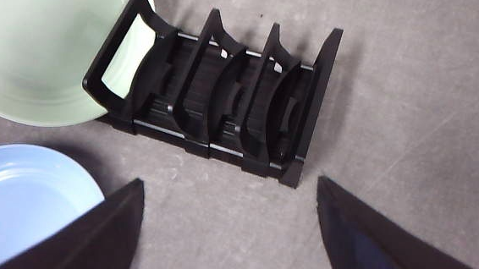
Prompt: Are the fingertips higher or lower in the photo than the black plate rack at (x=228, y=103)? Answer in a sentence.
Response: In the photo, the fingertips appear lower than the black plate rack at (x=228, y=103).

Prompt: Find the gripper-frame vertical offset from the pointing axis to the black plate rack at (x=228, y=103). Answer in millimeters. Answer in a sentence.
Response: The up/down offset of the black plate rack at (x=228, y=103) from the tool axis, in the tool frame, is 61 millimeters down.

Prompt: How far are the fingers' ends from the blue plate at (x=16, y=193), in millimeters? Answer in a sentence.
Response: From the end effector fingertips to the blue plate at (x=16, y=193) it is 297 millimeters.

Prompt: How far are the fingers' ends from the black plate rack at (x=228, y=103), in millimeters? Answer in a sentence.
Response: From the end effector fingertips to the black plate rack at (x=228, y=103) it is 234 millimeters.

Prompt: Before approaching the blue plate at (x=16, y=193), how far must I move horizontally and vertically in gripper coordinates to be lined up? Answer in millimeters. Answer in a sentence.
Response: The sideways and vertical offset from the gripper's axis to the blue plate at (x=16, y=193) is 191 millimeters left and 131 millimeters down.

